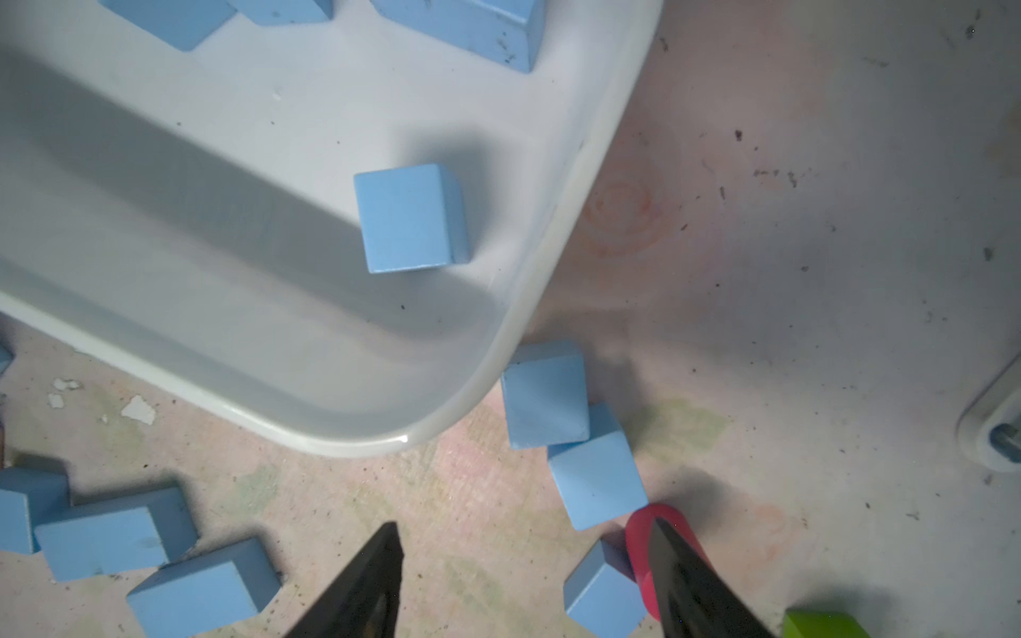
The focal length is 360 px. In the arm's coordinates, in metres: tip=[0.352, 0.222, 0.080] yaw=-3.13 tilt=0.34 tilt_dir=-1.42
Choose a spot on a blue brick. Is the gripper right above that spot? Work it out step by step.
Blue brick: pixel (593, 468)
Where the gripper would land: (525, 432)
Offset right in the picture ≈ 0.026 m
Offset up in the picture ≈ 0.000 m
Picture right, in the arm's axes = (cos(yaw), sin(yaw)) = (cos(-3.13), sin(-3.13)) = (-1.000, -0.012)
Picture up, in the arm's axes = (-sin(yaw), cos(yaw)) = (0.012, -1.000)
Move = offset right * picture right + offset up * picture up = 0.026 * (-1.000, -0.012) + 0.000 * (0.012, -1.000) = (-0.026, 0.000) m
New position = tip + move = (0.352, 0.222) + (-0.026, 0.000) = (0.326, 0.222) m
Length of the move = sqrt((-0.026)^2 + 0.000^2) = 0.026 m
Lined up (within 0.02 m)? 0.026 >= 0.02, so no
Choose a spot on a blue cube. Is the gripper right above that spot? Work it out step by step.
Blue cube: pixel (604, 605)
Where the gripper would land: (525, 432)
Offset right in the picture ≈ 0.035 m
Offset up in the picture ≈ -0.067 m
Picture right, in the arm's axes = (cos(yaw), sin(yaw)) = (cos(-3.13), sin(-3.13)) = (-1.000, -0.012)
Picture up, in the arm's axes = (-sin(yaw), cos(yaw)) = (0.012, -1.000)
Move = offset right * picture right + offset up * picture up = 0.035 * (-1.000, -0.012) + (-0.067) * (0.012, -1.000) = (-0.036, 0.067) m
New position = tip + move = (0.352, 0.222) + (-0.036, 0.067) = (0.316, 0.289) m
Length of the move = sqrt((-0.036)^2 + 0.067^2) = 0.076 m
Lined up (within 0.02 m)? 0.076 >= 0.02, so no
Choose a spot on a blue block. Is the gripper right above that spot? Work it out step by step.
Blue block: pixel (214, 590)
Where the gripper would land: (525, 432)
Offset right in the picture ≈ -0.143 m
Offset up in the picture ≈ -0.071 m
Picture right, in the arm's axes = (cos(yaw), sin(yaw)) = (cos(-3.13), sin(-3.13)) = (-1.000, -0.012)
Picture up, in the arm's axes = (-sin(yaw), cos(yaw)) = (0.012, -1.000)
Move = offset right * picture right + offset up * picture up = -0.143 * (-1.000, -0.012) + (-0.071) * (0.012, -1.000) = (0.142, 0.073) m
New position = tip + move = (0.352, 0.222) + (0.142, 0.073) = (0.494, 0.295) m
Length of the move = sqrt(0.142^2 + 0.073^2) = 0.160 m
Lined up (within 0.02 m)? 0.160 >= 0.02, so no
